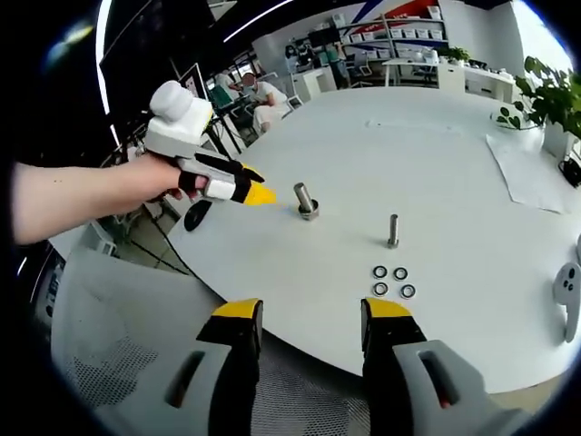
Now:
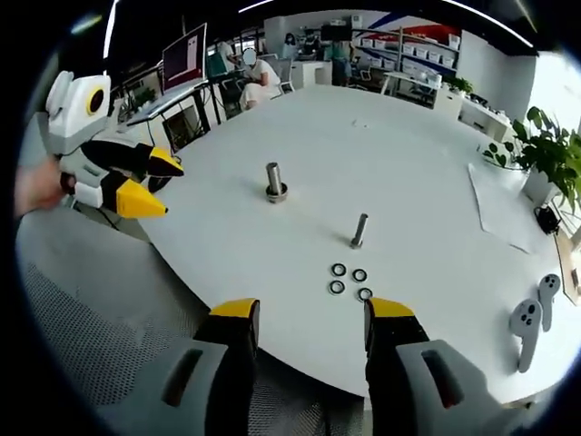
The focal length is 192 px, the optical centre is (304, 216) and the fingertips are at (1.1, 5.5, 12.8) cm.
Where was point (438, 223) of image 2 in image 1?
[467, 206]
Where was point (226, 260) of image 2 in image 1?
[271, 281]
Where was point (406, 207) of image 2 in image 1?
[434, 197]
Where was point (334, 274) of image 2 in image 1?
[376, 277]
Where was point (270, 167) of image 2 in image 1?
[297, 188]
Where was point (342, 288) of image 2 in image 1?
[385, 288]
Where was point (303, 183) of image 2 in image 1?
[332, 196]
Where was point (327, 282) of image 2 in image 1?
[370, 285]
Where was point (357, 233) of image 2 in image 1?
[391, 234]
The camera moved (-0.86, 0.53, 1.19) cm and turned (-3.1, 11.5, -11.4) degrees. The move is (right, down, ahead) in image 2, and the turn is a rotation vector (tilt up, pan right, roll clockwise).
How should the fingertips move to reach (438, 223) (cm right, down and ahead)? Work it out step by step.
In image 1: (467, 206)
Lens distortion: too large to triangulate
Estimated depth ~ 27.5 cm
Right of the camera ~ 23.1 cm
Down from the camera ~ 1.3 cm
Offset = (right, down, depth) - fingertips = (23.1, 1.3, 27.5) - (1.1, 5.5, 12.8) = (22.0, -4.2, 14.7) cm
Would closing now pinch that exact spot? no
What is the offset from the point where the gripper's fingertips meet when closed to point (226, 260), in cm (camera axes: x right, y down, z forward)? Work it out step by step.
In image 1: (271, 281)
Lens distortion: small
With the camera's turn undone = (271, 281) rotated by (3.1, -11.5, 11.4) degrees = (218, 261)
Shift in x = 218 - 226 = -8 px, too small to triangulate
Estimated depth ~ 25.2 cm
Right of the camera ~ -11.1 cm
Down from the camera ~ 6.2 cm
Offset = (right, down, depth) - fingertips = (-11.1, 6.2, 25.2) - (1.1, 5.5, 12.8) = (-12.2, 0.7, 12.4) cm
Would closing now pinch that exact spot? no
